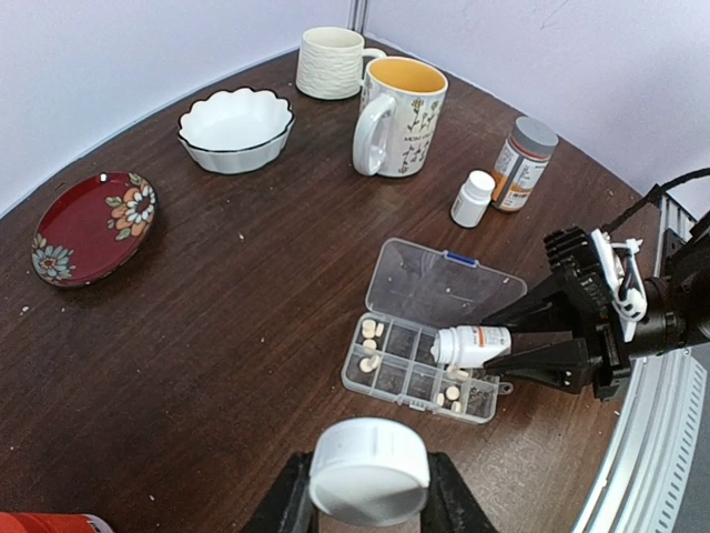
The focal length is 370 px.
Question: Checking: how far is the spot at <391, 362> from my camera right now?
Answer: 0.300 m

Question: Looking at this photo, would you say the spot at <350, 49> is nearer to the camera than the spot at <269, 149>? Reply YES or NO.
Answer: NO

Question: How far away from the viewer does the spot at <421, 342> sit?
Answer: 0.312 m

Question: Which object has the greater depth, the spot at <634, 230> or the spot at <141, 334>?
Answer: The spot at <634, 230>

